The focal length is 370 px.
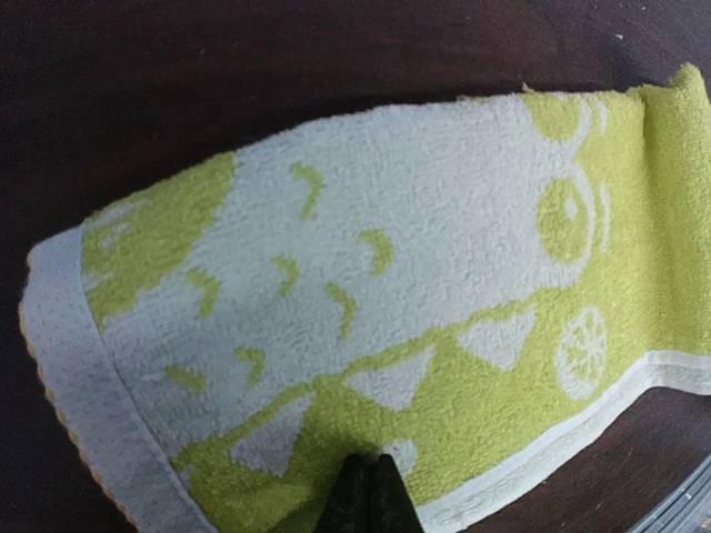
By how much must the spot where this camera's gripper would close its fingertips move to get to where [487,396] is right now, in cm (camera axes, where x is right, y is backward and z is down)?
(3.4, -0.7, -1.8)

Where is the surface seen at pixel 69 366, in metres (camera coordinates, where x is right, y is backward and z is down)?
(-0.070, -0.068, 0.021)

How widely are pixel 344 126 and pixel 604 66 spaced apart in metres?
0.118

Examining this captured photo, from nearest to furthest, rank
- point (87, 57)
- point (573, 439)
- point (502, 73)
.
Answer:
point (87, 57) < point (502, 73) < point (573, 439)

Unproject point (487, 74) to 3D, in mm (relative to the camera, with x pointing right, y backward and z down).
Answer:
(36, -96, -60)

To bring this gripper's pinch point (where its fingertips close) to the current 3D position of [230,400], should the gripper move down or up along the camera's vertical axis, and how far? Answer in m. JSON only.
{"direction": "up", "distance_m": 0.025}

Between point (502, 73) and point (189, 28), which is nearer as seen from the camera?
point (189, 28)

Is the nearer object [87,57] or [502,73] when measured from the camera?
[87,57]

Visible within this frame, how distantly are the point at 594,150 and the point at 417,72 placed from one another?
0.070 meters

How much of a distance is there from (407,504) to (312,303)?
0.161 feet

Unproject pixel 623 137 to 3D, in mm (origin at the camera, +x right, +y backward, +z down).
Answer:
(100, -114, -54)

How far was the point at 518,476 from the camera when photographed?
113 mm

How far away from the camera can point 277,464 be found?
8.4 cm

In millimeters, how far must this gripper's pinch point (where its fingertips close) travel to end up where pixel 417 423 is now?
19

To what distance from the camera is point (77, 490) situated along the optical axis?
7.1 cm

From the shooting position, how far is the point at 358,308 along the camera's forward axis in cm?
8.7

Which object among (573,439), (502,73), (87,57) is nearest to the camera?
(87,57)

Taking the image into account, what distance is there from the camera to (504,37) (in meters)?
0.097

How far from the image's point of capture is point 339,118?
83 millimetres

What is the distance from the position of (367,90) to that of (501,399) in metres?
0.094

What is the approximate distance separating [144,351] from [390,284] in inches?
2.35

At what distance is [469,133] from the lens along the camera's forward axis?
9.2 cm

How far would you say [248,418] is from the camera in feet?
0.266

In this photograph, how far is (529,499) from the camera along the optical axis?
0.122 metres

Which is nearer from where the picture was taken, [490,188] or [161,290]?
[161,290]

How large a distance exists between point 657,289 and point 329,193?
0.484 ft

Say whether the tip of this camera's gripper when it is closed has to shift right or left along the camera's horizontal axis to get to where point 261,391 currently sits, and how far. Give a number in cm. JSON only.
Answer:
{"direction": "left", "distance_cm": 2.5}
